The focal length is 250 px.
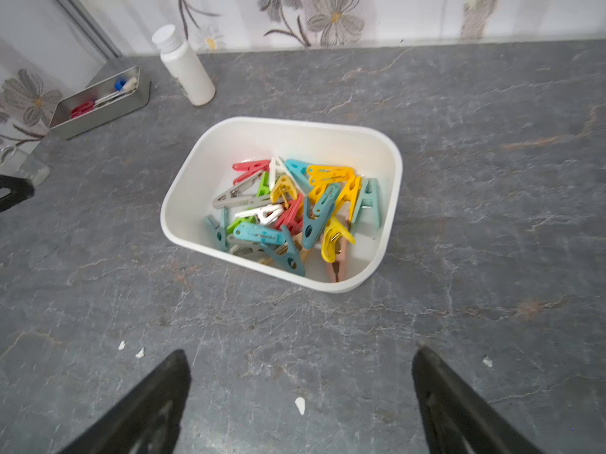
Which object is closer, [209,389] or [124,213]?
[209,389]

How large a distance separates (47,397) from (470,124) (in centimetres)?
58.7

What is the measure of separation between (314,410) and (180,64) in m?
0.473

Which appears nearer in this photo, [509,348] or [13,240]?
[509,348]

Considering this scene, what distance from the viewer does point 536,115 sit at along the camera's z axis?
0.302 m

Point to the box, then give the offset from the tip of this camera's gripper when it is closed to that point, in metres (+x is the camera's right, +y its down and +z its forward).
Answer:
(210, 157), offset (-0.118, -0.132, 0.230)

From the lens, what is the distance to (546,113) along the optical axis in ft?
0.985

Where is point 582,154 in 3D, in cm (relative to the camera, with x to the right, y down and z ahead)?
(29.0, -7.1, 27.3)

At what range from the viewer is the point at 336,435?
223 millimetres

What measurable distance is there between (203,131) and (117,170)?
0.552 feet

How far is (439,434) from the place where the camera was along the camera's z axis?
0.084 meters

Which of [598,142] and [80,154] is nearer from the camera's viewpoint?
[598,142]

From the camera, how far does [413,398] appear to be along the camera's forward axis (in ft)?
0.728

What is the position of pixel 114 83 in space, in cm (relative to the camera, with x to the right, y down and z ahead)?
(-41.7, -29.6, 54.4)

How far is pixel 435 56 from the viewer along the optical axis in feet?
1.237

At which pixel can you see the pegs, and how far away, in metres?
(277, 210), 0.295 metres

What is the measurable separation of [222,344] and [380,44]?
1.642 feet

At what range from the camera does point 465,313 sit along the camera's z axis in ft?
0.783

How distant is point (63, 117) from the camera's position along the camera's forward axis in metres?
0.537
